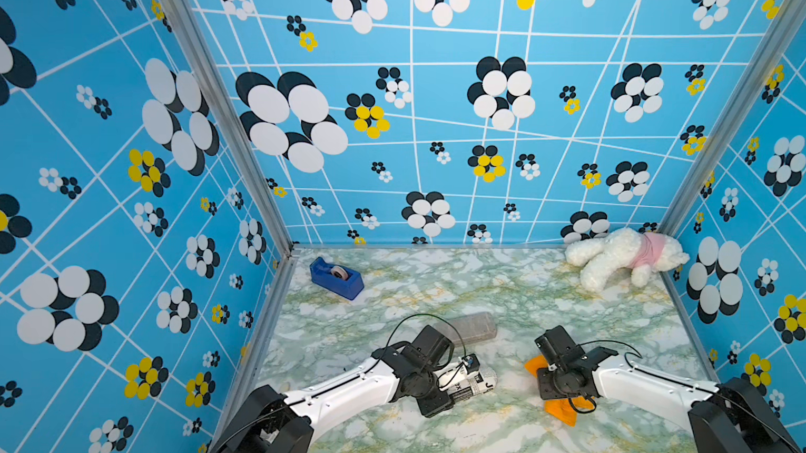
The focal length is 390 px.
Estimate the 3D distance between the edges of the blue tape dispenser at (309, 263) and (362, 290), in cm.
16.4
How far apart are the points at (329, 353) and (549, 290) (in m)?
0.631
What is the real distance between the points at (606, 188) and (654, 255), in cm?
23.2
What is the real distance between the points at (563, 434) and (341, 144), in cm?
88.8
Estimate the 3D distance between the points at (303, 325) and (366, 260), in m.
0.280
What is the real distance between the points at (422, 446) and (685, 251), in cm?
88.1
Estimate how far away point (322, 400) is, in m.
0.498
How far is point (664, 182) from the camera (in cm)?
108.6
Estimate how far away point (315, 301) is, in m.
1.096
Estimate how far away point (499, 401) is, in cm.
91.1
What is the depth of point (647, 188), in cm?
110.7
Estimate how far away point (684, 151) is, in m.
1.007
